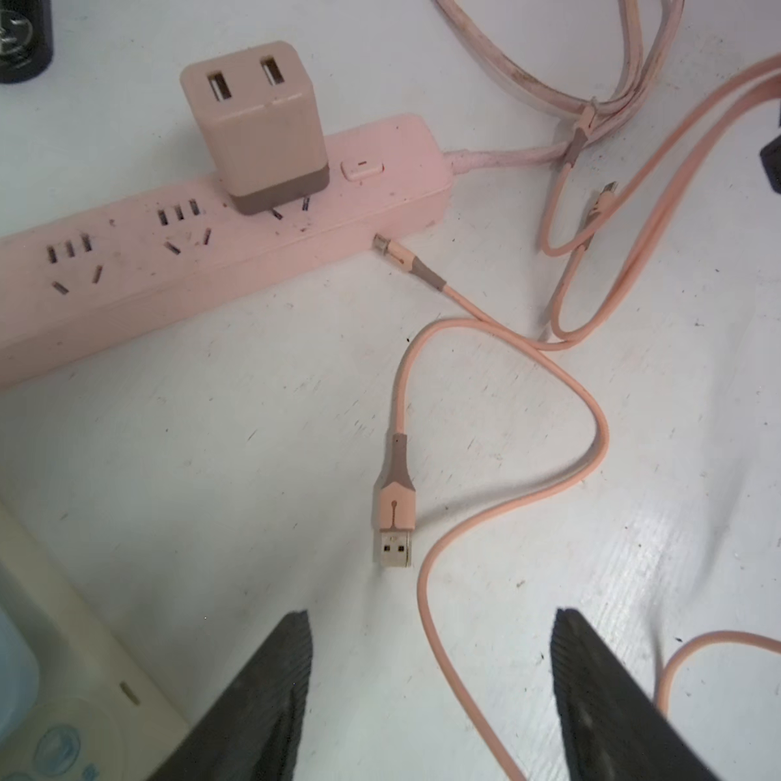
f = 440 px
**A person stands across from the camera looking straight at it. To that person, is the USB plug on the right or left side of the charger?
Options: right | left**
left

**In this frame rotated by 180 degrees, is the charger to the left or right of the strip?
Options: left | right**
left

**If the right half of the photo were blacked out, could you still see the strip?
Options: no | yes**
yes

